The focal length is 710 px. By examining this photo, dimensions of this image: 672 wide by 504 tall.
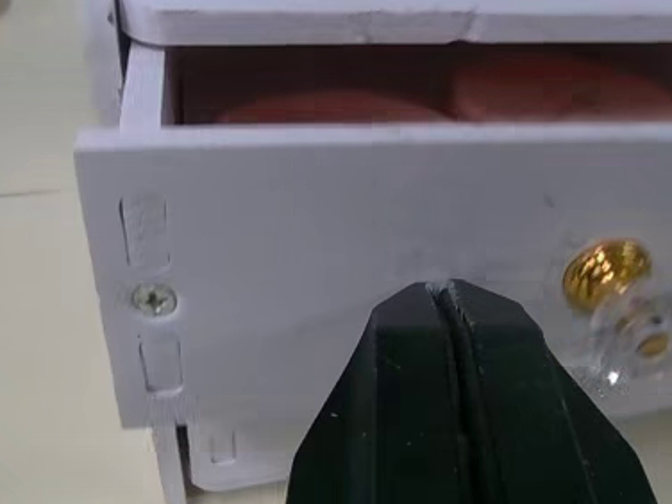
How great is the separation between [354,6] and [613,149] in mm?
50

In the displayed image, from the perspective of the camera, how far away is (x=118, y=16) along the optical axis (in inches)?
4.65

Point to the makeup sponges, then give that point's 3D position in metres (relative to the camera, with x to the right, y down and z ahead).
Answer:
(567, 92), at (0.053, -0.036, 0.157)

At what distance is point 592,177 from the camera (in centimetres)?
9.8

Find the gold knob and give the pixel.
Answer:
[603, 276]

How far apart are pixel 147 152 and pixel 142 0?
0.131ft

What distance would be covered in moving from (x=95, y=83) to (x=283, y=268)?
0.05 meters

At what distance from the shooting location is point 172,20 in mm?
112

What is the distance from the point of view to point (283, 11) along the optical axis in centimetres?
11.4

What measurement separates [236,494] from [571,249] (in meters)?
0.12

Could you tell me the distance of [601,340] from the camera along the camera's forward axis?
0.377 feet

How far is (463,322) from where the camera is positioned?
0.272 feet

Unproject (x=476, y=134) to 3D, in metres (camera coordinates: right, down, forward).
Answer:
(0.018, -0.015, 0.092)

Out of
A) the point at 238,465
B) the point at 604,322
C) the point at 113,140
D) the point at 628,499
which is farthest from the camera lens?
the point at 238,465

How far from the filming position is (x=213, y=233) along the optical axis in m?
0.10

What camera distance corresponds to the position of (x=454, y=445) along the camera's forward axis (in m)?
0.06

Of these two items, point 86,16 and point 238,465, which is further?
point 238,465

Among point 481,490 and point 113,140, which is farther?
point 113,140

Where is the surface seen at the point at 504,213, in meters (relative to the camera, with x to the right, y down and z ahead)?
(0.024, -0.005, 0.098)
